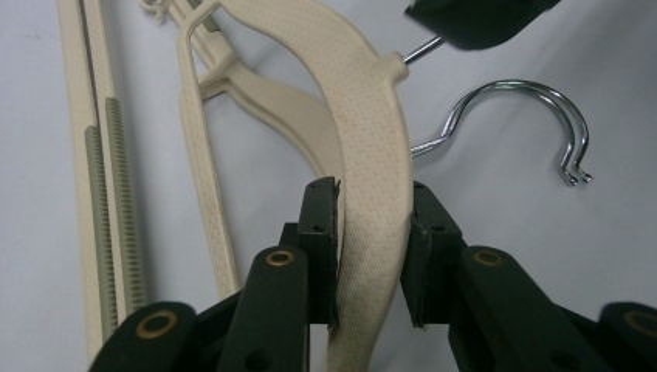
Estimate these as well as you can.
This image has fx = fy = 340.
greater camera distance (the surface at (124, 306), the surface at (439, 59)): surface at (439, 59)
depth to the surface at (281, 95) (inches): 6.0
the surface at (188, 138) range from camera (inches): 6.3
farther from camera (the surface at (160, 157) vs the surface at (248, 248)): surface at (160, 157)
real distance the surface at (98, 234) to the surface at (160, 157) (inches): 1.7
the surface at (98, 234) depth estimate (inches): 5.8
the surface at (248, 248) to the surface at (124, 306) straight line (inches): 2.1
